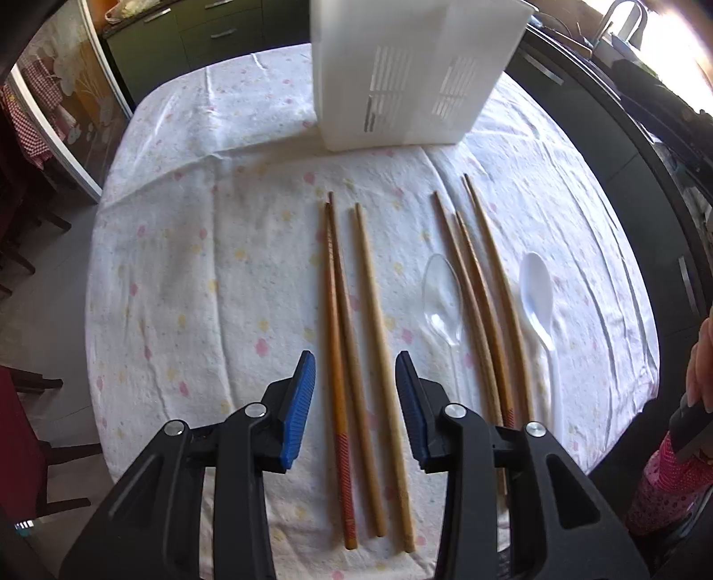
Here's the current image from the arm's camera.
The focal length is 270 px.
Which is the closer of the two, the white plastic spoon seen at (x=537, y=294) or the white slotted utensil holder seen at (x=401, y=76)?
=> the white slotted utensil holder
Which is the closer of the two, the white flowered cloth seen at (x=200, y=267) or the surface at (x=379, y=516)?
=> the surface at (x=379, y=516)
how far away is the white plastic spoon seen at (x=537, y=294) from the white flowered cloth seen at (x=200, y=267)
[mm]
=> 249 mm
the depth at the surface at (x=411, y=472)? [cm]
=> 13.9 cm
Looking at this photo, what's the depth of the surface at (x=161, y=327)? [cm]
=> 15.0 cm
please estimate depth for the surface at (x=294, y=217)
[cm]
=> 18.2 cm
